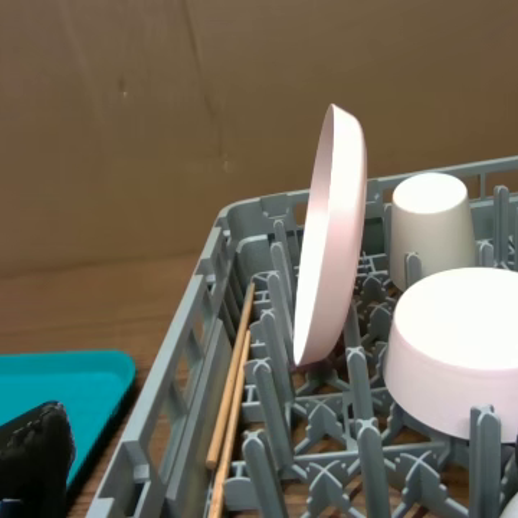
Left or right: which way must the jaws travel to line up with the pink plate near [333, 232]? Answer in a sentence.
To reach the pink plate near [333, 232], the hand has to go right.
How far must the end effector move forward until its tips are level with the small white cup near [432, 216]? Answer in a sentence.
The approach-axis offset between the TCP and the small white cup near [432, 216] is 0.260 m.
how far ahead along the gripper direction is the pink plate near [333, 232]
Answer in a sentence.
Only counting the approach direction, the pink plate near [333, 232] is forward of the fingertip plane by 0.164 m.
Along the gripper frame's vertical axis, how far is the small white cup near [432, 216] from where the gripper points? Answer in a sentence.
The up/down move of the end effector in its own frame that lines it up with the small white cup near [432, 216] is 0.047 m down.
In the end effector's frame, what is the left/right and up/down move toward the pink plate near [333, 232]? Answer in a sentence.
The alignment correction needed for the pink plate near [333, 232] in the gripper's frame is 0.021 m right and 0.022 m down.
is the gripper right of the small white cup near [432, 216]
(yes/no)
No
